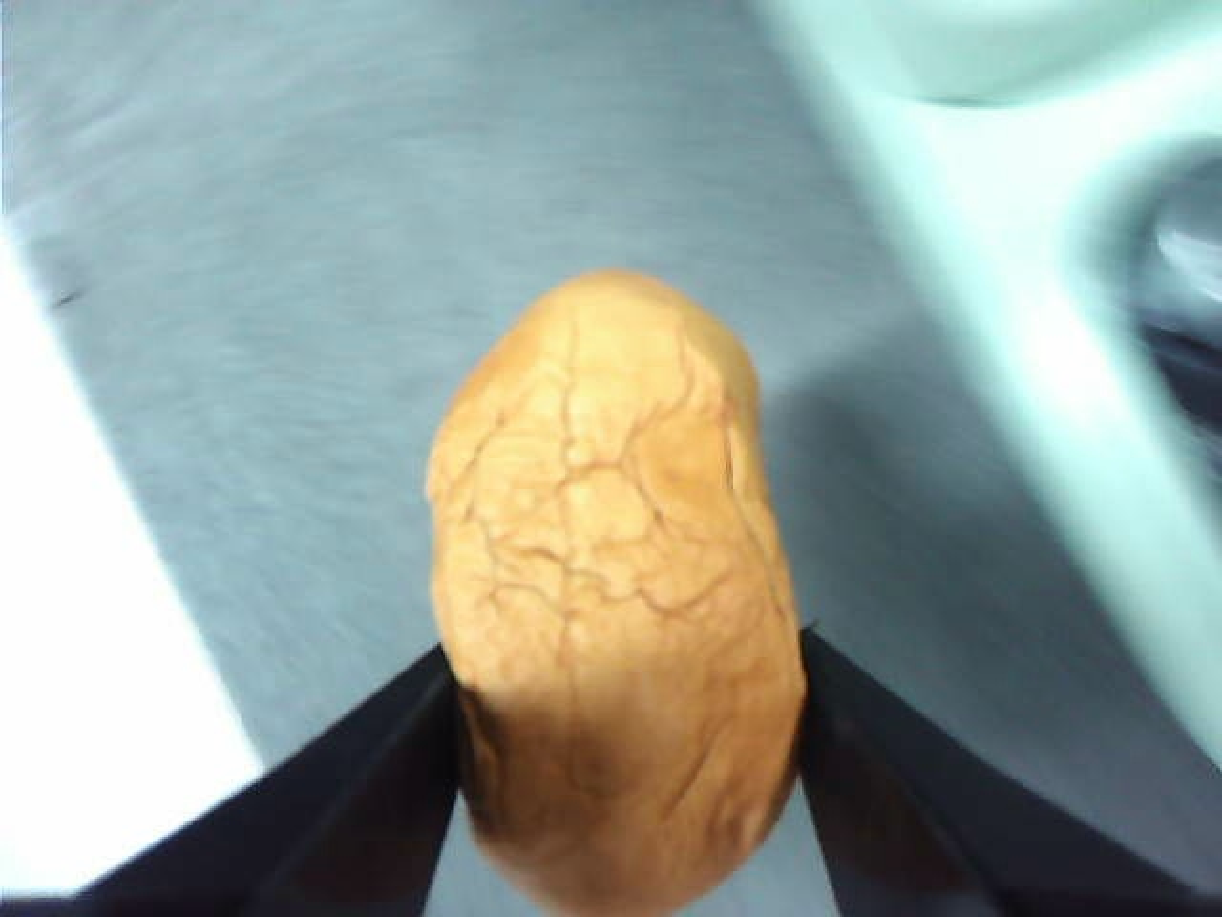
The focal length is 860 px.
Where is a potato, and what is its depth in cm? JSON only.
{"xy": [611, 593], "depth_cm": 9.4}
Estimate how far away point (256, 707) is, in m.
0.23
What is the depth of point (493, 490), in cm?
10.0
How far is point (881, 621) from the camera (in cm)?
22.2
